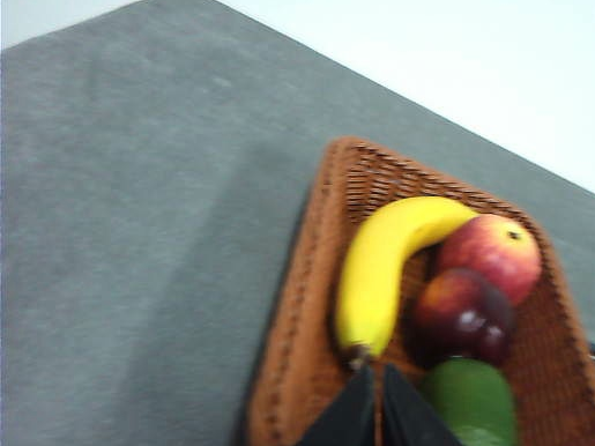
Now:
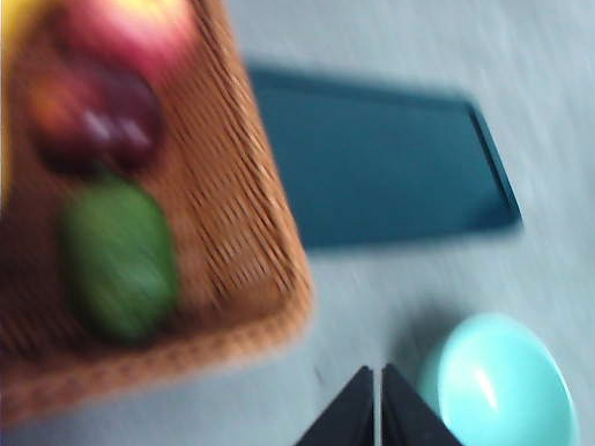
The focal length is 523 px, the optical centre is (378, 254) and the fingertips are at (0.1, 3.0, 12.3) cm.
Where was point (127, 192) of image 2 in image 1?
[487, 369]
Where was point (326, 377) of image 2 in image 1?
out of view
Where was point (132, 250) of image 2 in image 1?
[488, 411]
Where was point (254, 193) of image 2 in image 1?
[591, 424]
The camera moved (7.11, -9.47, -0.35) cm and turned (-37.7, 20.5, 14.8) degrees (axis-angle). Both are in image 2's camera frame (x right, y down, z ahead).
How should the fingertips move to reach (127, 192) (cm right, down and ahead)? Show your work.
Match in image 1: (487, 369)
Lens distortion: small
With the camera's turn undone = (487, 369) rotated by (37.7, -20.5, -14.8) degrees = (272, -2)
Parallax in y = -2 − 192 = -194 px
Pixels from centre = -2 − 254 = -256 px
Depth = (focal length × move down − pixels from centre × move ahead) ÷ parallax = (523 × (-9.47) − (-256) × (-0.35)) ÷ (-194) = (-4952.81 − 89.6) ÷ (-194) = -5042.41 ÷ (-194) = 26.0 cm
Right of the camera = (x − centre x) × depth ÷ focal length = (127 − 378) × 26.0 ÷ 523 = -12.5 cm
Down from the camera = (y − centre y) × depth ÷ focal length = (192 − 254) × 26.0 ÷ 523 = -3.1 cm
From the fingertips = (right, down, depth) − fingertips = (-12.5, -3.1, 26.0) − (0.1, 3.0, 12.3) = (-12.6, -6.1, 13.7) cm
Between the fingers? no
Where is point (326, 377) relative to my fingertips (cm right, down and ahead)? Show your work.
Match in image 1: out of view, so can't triangulate
Estimated depth ≈ 34.6 cm
Right of the camera = (x − centre x) × depth ÷ focal length = (326 − 378) × 34.6 ÷ 523 = -3.4 cm
Down from the camera = (y − centre y) × depth ÷ focal length = (377 − 254) × 34.6 ÷ 523 = 8.1 cm
From the fingertips = (right, down, depth) − fingertips = (-3.4, 8.1, 34.6) − (0.1, 3.0, 12.3) = (-3.5, 5.1, 22.3) cm
Between the fingers? no
